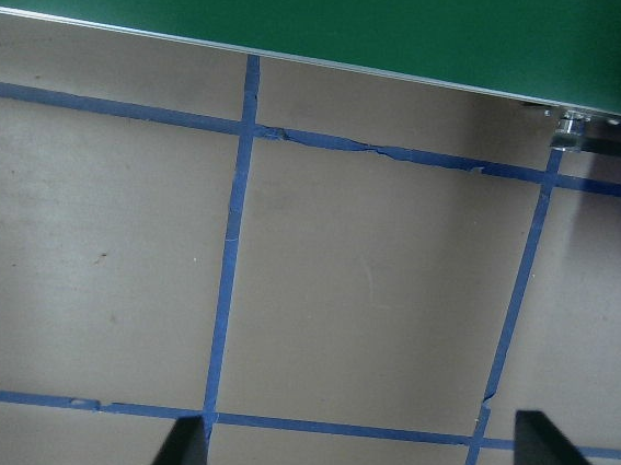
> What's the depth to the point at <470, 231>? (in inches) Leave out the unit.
16.0
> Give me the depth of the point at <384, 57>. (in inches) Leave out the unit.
11.8
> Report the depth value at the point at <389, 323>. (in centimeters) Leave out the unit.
42.1
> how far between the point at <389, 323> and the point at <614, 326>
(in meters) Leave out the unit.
0.199
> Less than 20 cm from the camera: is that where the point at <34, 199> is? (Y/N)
N
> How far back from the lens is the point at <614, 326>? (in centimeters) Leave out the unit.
43.6
